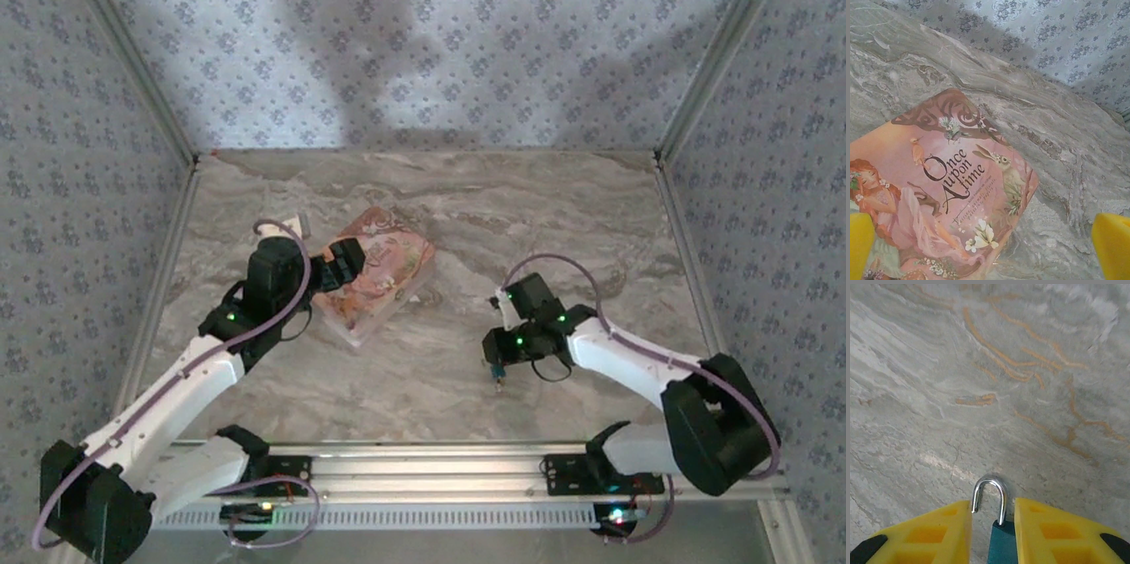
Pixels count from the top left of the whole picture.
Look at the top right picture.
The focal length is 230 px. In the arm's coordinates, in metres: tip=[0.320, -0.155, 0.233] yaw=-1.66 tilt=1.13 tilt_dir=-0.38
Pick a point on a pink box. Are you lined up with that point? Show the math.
Pink box: pixel (935, 175)
Spot straight below the gripper: (900, 260)
Offset right in the picture ≈ 0.020 m
Offset up in the picture ≈ 0.080 m
Picture right, in the arm's axes = (cos(yaw), sin(yaw)) = (cos(-1.66), sin(-1.66)) = (-0.089, -0.996)
Picture up, in the arm's axes = (-sin(yaw), cos(yaw)) = (0.996, -0.089)
Move = offset right × picture right + offset up × picture up = 0.020 × (-0.089, -0.996) + 0.080 × (0.996, -0.089) = (0.078, -0.027) m
New position = tip + move = (0.320, -0.155) + (0.078, -0.027) = (0.398, -0.182) m
Distance to move = √(0.078² + (-0.027)²) = 0.083 m
Lined up (within 0.02 m)? 0.083 ≥ 0.02, so no
